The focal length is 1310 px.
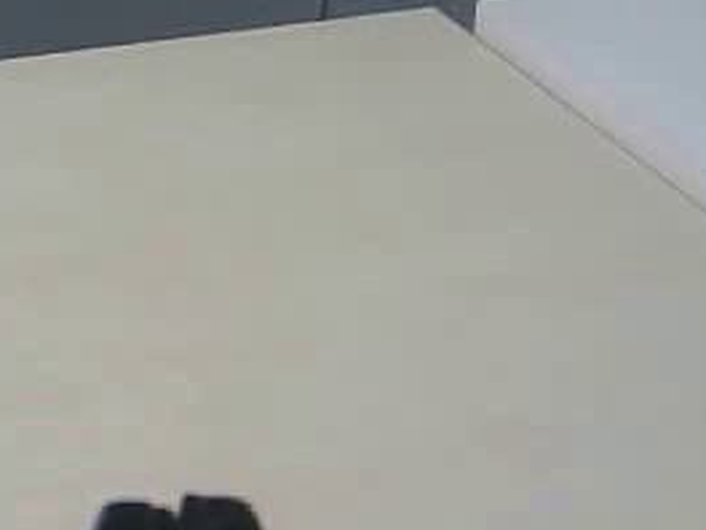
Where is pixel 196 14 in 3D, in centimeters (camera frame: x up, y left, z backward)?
(19.2, 11.9, -100.2)

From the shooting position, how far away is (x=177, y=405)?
44.2 centimetres

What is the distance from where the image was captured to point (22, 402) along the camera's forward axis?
437 mm

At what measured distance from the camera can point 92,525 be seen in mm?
390

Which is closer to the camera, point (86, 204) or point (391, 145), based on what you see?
point (86, 204)

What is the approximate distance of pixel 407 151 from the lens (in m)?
0.61

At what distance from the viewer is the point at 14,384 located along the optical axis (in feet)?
1.46

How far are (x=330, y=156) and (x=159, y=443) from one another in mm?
212

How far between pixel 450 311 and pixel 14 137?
0.23 metres

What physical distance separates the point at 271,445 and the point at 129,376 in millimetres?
61

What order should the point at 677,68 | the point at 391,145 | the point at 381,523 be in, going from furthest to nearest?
1. the point at 677,68
2. the point at 391,145
3. the point at 381,523

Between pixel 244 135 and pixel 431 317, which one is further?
pixel 244 135

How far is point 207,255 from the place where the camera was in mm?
525

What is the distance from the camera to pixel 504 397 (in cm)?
45.8

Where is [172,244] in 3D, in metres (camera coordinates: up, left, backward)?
(0.008, 0.073, -0.529)

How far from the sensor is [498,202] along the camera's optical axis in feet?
1.88

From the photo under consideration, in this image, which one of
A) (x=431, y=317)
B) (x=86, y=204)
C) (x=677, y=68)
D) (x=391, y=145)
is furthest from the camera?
(x=677, y=68)

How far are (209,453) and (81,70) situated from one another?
12.10 inches

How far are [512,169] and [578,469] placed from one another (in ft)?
0.66

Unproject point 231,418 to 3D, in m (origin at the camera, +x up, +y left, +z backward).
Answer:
(-0.051, 0.040, -0.438)

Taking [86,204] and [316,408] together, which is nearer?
[316,408]

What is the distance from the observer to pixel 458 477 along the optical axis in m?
0.42

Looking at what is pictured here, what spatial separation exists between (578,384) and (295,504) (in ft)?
0.38
